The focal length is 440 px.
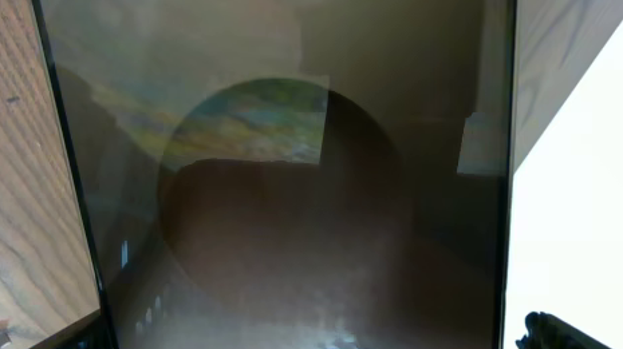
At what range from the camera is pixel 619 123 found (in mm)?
439

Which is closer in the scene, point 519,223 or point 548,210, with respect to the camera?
point 548,210

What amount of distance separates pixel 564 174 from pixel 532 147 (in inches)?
2.08

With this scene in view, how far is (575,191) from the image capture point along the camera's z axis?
1.704ft

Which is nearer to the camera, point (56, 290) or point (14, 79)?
point (14, 79)

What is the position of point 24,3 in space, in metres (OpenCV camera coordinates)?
(-0.092, -0.055, 0.146)

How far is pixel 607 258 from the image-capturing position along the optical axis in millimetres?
514

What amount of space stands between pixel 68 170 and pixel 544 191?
0.553 meters

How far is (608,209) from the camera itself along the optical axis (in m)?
0.487

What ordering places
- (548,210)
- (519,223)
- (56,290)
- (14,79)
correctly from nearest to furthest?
(14,79)
(56,290)
(548,210)
(519,223)

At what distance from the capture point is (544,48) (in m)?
0.357

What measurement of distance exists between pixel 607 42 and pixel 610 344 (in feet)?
1.337

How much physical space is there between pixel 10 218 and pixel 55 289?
0.076m

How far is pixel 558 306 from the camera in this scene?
0.616 m

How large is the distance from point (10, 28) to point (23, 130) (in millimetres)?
45

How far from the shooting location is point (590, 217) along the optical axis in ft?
1.683

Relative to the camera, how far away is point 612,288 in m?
0.522

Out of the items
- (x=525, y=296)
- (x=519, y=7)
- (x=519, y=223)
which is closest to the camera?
(x=519, y=7)

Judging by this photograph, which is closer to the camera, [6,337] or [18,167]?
[18,167]

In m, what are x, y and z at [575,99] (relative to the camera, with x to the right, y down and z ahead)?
(0.300, -0.085, 0.475)

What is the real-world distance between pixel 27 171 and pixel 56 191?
19 mm

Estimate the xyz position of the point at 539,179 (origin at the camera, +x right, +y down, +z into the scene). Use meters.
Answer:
(0.305, 0.007, 0.563)

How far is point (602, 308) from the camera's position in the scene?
54.8 cm
